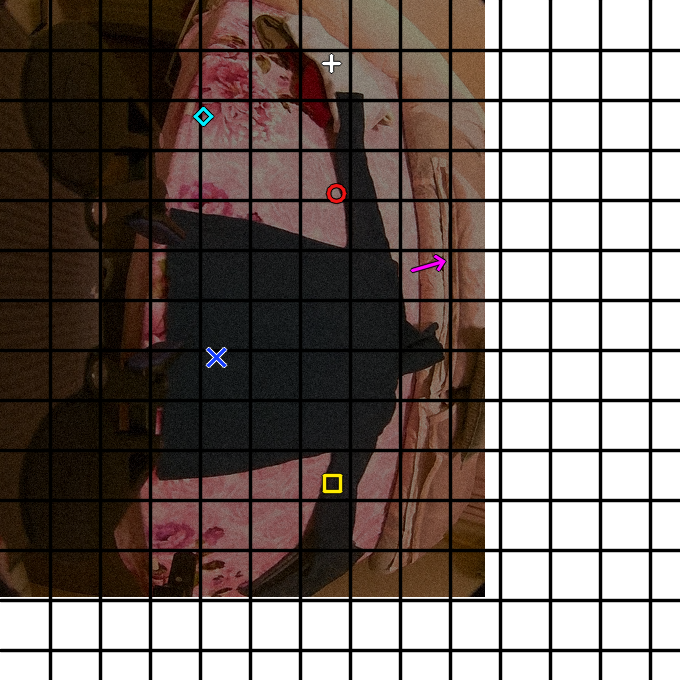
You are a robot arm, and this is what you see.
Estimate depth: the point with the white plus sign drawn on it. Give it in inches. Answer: 19.2
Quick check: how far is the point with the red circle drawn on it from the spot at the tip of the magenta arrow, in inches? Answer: 16.9
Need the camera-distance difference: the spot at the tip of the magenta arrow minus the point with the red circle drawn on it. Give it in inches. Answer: 4.2
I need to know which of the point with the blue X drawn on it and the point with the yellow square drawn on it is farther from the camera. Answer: point with the yellow square drawn on it
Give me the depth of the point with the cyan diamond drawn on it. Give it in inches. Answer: 17.1
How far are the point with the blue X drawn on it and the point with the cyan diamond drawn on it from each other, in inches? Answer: 17.0
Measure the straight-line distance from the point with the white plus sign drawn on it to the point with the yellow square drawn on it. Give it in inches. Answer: 40.7
